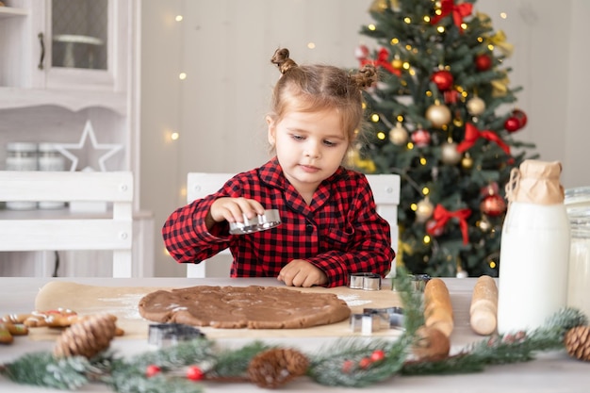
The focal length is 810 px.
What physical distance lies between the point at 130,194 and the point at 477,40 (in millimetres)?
1881

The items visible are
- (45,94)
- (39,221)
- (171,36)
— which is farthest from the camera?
(171,36)

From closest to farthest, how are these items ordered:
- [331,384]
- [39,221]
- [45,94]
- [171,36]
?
1. [331,384]
2. [39,221]
3. [45,94]
4. [171,36]

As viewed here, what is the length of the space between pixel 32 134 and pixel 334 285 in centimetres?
214

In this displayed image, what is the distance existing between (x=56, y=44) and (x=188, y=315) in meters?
2.17

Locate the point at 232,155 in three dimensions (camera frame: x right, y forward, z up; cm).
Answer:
(-28, 361, 18)

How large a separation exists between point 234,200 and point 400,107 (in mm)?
1786

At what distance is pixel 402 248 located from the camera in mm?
3072

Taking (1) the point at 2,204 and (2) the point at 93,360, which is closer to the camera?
(2) the point at 93,360

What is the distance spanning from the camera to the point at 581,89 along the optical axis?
4.20 meters

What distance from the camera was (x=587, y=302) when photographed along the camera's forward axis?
0.94 m

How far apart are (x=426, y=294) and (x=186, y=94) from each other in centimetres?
258

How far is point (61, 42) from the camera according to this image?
9.43ft

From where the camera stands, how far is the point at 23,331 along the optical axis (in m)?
0.87

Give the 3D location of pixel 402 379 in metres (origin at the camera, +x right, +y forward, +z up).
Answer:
(0.10, 0.75, -0.17)

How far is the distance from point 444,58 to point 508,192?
2.20 metres

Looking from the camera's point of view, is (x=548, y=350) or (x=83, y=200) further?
(x=83, y=200)

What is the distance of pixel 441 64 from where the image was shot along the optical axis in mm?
3039

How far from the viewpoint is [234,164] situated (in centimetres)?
362

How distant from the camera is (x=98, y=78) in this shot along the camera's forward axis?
2918 mm

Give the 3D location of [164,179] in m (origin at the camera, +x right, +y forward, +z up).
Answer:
(-0.56, 3.47, 0.07)

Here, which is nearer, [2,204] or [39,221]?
[39,221]

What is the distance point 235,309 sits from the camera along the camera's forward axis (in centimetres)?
99
